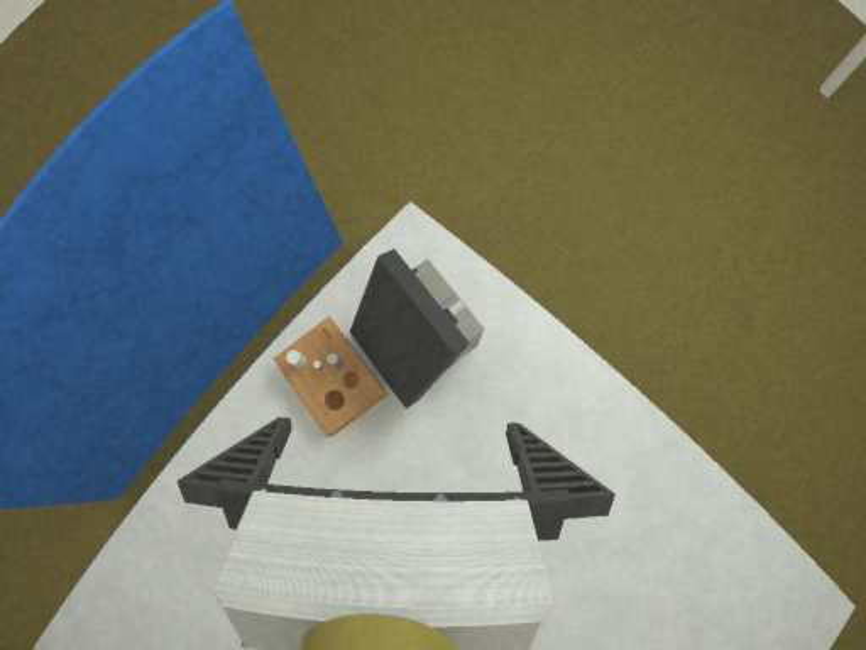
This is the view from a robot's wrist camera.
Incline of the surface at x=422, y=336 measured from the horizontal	65°
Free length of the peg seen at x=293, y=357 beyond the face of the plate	30 mm
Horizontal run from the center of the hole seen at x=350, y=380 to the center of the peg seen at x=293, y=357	74 mm
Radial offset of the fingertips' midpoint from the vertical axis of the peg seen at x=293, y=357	189 mm
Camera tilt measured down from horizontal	76°
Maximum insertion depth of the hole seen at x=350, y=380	13 mm
